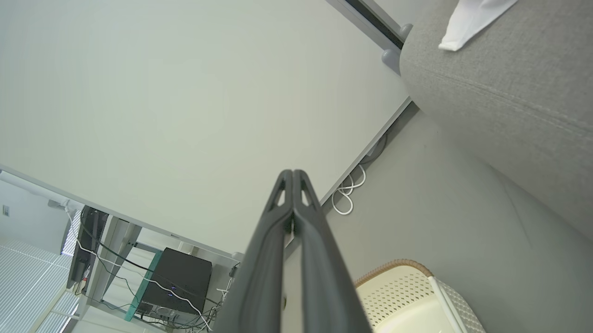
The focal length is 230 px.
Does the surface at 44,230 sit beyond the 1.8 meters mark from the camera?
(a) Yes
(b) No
b
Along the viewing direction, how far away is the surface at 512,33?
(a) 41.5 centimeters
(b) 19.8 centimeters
b
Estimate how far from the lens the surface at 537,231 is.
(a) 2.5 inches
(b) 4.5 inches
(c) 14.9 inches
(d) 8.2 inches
c
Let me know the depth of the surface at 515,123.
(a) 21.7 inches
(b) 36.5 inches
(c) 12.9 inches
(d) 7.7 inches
d
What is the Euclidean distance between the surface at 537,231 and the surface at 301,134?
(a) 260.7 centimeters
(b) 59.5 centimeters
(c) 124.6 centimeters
b
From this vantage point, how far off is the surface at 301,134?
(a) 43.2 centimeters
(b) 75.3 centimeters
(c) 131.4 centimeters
b
